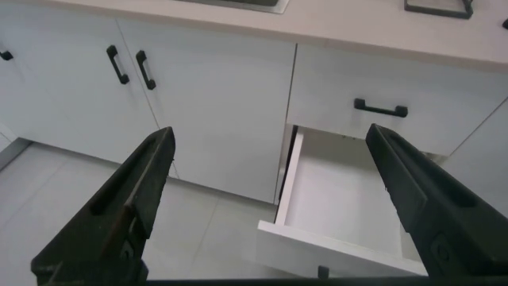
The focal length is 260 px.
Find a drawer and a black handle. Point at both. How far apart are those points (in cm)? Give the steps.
Drawer: pixel (450, 96), depth ≈ 47.9 cm
Black handle: pixel (401, 111), depth ≈ 52.1 cm
Gap in the image plane ≈ 7.4 cm
Depth gap = 52.1 - 47.9 = 4.2 cm
Distance = √(gap in the image plane² + depth gap²) = √(7.4² + 4.2²) = 8.5 cm
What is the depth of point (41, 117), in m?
0.98
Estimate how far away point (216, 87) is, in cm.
62.8
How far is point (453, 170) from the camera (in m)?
0.62
